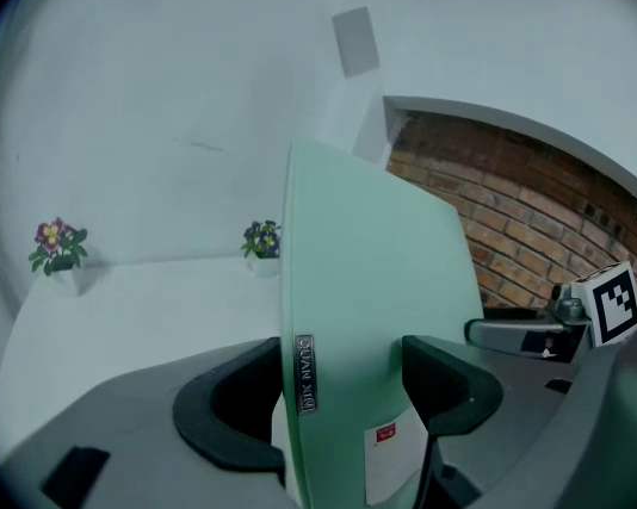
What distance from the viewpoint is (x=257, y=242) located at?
448 mm

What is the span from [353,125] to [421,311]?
59.0 centimetres

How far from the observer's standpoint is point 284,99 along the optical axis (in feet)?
1.410

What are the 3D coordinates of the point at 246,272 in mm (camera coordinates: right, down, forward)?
(-210, 52, 512)

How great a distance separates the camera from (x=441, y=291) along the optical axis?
0.415 feet

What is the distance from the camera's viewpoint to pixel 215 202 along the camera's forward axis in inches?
18.02

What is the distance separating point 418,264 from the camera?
0.402 ft

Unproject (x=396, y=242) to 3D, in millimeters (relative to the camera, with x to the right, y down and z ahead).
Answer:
(55, -8, 120)

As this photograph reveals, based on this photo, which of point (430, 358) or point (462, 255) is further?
point (462, 255)

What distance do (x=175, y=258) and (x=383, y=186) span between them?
0.547 m

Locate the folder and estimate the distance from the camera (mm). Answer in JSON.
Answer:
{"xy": [364, 341], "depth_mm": 97}

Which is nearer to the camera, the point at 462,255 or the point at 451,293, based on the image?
the point at 451,293

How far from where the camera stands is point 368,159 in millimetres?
571

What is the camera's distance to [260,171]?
50.3cm

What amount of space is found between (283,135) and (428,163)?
0.496 meters

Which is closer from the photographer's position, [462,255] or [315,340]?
[315,340]

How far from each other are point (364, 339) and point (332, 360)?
2.2cm

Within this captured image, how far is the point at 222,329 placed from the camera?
0.329 meters
